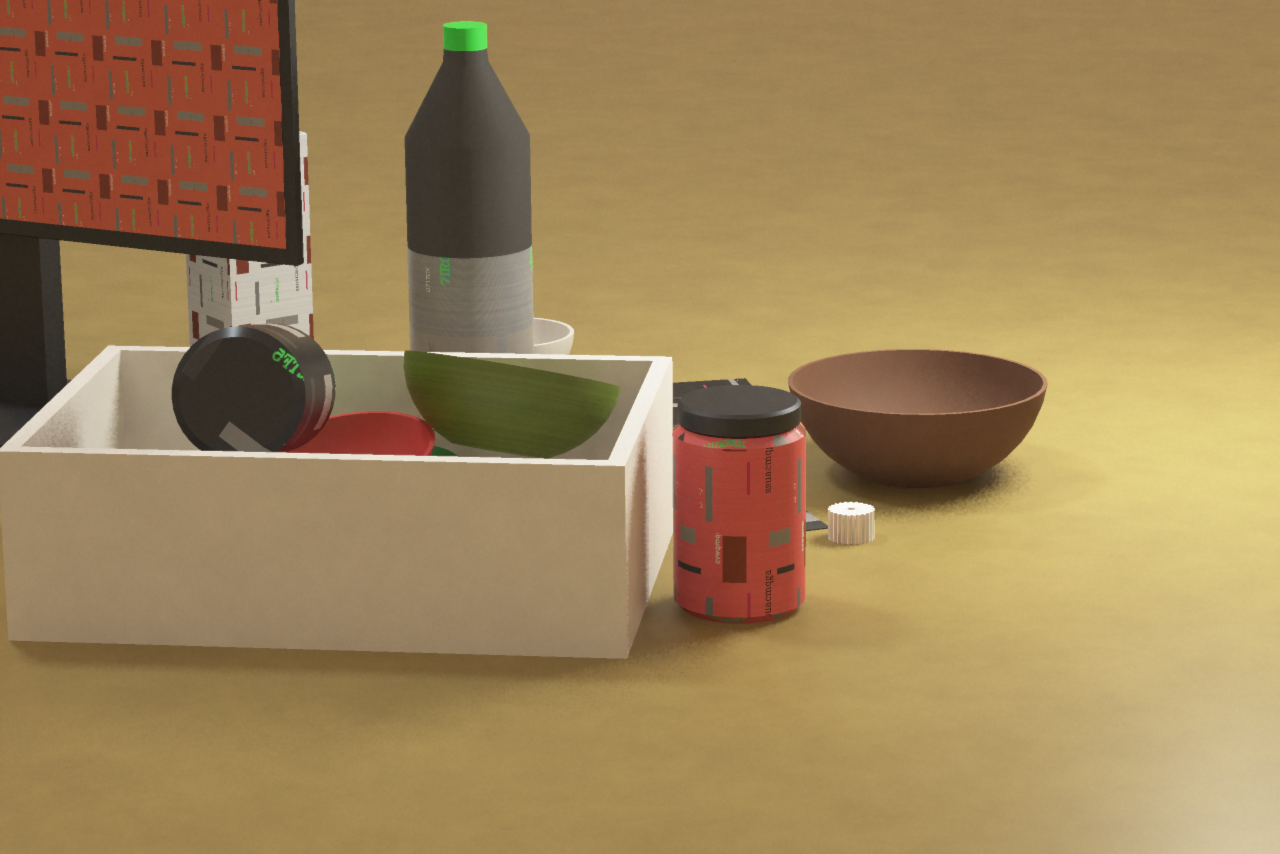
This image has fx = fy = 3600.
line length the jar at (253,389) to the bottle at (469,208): 0.35 m
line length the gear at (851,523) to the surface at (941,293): 0.72 m
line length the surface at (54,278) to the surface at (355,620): 0.61 m
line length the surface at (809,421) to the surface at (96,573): 0.55 m
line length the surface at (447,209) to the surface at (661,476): 0.29 m
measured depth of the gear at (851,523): 2.37 m
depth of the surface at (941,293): 3.05 m
